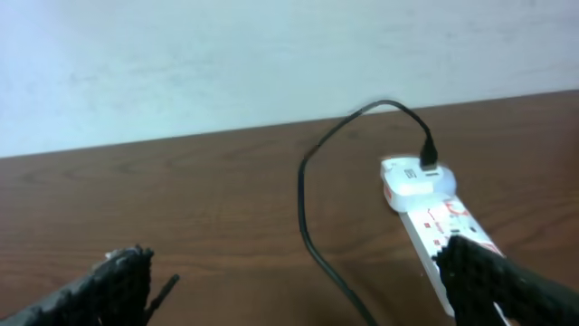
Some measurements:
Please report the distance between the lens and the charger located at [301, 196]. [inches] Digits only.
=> 15.6
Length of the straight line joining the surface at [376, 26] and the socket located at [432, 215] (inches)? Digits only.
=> 14.1
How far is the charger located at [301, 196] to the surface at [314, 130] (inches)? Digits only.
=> 7.4
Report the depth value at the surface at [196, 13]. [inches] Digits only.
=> 19.3
